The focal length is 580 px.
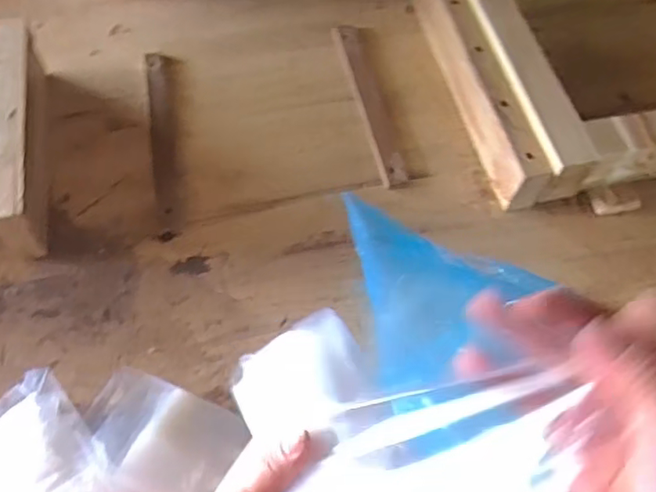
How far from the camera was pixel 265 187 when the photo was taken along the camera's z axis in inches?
24.50

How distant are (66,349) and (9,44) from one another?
319mm

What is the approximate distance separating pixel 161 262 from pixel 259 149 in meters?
0.165

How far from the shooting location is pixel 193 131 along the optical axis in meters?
0.647

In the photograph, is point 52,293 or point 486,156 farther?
point 486,156

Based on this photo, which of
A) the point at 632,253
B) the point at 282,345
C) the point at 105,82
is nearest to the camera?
the point at 282,345

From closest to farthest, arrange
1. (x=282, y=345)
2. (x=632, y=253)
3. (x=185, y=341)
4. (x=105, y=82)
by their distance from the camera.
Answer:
(x=282, y=345)
(x=185, y=341)
(x=632, y=253)
(x=105, y=82)

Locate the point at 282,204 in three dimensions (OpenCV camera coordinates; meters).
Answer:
(-0.048, -0.043, 0.615)

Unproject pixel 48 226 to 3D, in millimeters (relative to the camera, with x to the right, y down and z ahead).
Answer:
(-282, -19, 587)

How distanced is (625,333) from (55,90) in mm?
653

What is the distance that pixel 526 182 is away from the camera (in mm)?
578

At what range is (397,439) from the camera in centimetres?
29.2

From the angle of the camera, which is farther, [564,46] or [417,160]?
[564,46]

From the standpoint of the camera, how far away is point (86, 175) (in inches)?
24.56

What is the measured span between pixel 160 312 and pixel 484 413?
365 mm

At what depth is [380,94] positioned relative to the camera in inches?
27.01

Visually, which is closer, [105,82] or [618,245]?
[618,245]

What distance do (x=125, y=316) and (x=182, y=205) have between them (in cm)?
12.8

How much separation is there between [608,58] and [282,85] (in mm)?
418

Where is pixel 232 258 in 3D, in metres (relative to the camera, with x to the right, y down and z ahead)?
(-0.095, 0.013, 0.581)

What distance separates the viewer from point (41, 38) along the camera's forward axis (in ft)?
2.333

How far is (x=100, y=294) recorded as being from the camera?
556 millimetres

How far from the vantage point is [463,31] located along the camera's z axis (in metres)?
0.655
